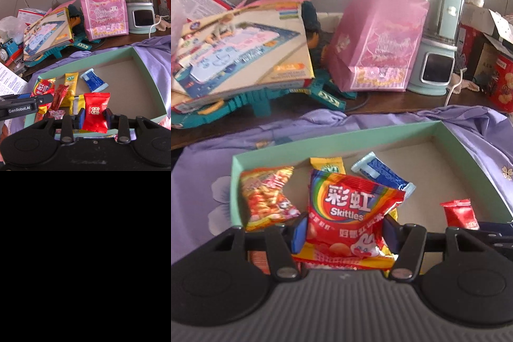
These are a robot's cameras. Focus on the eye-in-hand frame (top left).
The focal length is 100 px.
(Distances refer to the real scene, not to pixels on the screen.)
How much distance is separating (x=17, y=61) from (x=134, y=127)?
34.58 inches

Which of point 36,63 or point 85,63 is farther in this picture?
point 36,63

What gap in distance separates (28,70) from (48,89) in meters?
0.53

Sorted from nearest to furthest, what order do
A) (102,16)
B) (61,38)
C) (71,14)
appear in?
(102,16) → (61,38) → (71,14)

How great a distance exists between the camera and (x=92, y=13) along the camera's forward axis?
318 millimetres

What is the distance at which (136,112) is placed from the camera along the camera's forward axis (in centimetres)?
20.9

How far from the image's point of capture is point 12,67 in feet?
2.11

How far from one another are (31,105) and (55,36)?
0.41 metres

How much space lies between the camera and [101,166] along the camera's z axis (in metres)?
0.03

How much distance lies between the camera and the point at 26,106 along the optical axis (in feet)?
0.38

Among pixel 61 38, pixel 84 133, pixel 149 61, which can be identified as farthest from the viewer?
pixel 61 38

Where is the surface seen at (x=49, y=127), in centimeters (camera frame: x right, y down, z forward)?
(-3.1, 3.4, 7.2)

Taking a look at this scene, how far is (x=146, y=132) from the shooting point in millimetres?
53

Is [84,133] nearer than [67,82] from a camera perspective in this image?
Yes

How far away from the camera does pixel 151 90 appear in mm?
198

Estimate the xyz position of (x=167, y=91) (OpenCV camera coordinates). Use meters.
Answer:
(0.224, 0.015, 0.197)

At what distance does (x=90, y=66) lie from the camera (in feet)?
1.14

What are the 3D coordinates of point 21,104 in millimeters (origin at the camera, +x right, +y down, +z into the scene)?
(-87, 26, 111)

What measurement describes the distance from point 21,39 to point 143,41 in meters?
0.76

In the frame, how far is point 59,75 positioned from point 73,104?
165 millimetres

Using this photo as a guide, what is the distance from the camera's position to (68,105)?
0.940 ft

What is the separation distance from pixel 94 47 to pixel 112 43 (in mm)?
88

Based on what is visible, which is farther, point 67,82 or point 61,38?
point 61,38
